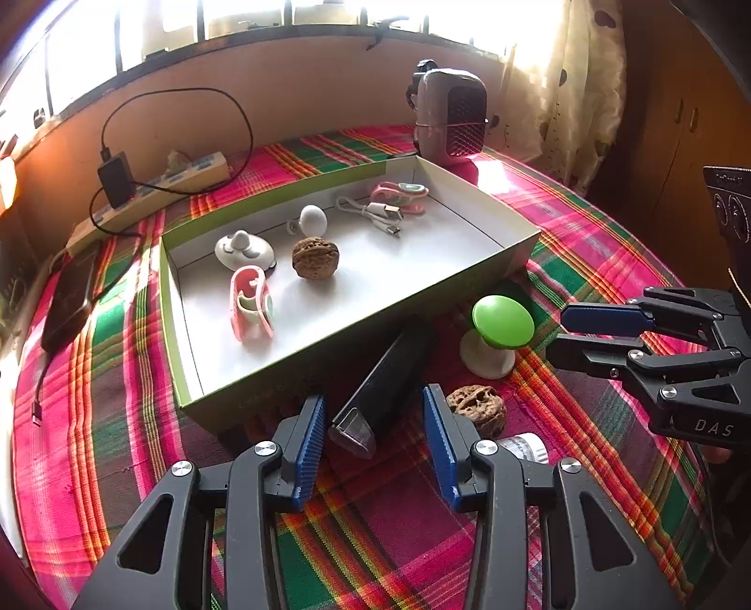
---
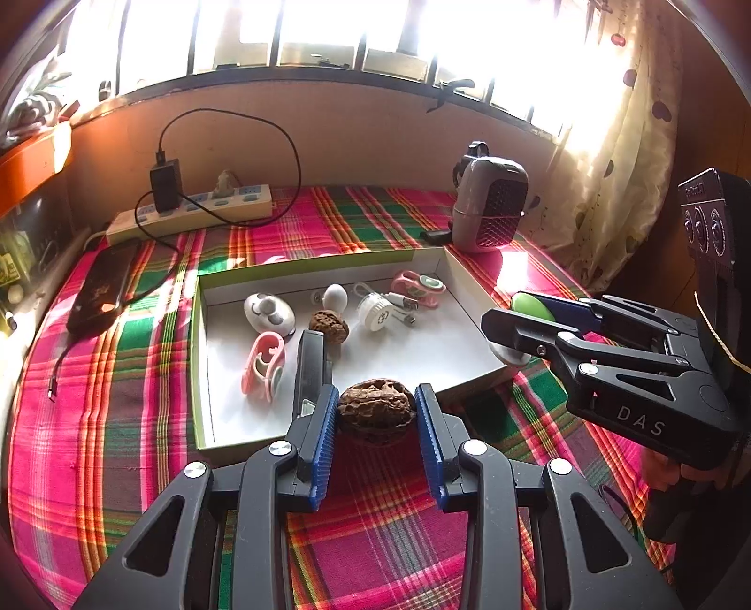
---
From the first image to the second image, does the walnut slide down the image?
yes

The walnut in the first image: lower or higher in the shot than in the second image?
higher

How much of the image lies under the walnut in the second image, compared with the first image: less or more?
less

